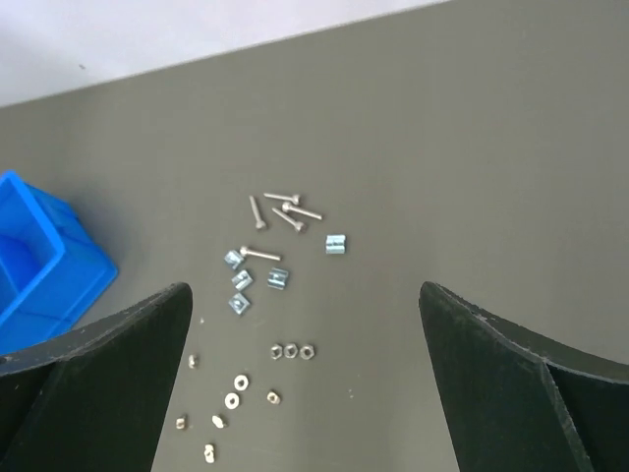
In pixel coordinates where y counts downward from the top row, which of the silver screw seen at [298, 225] or the small square nut seen at [239, 304] has the smaller y value?
The silver screw.
If you index the photo as a matrix with rows counted from the top, does the silver screw seen at [298, 225] sit in a later row than the small square nut seen at [239, 304]?
No.
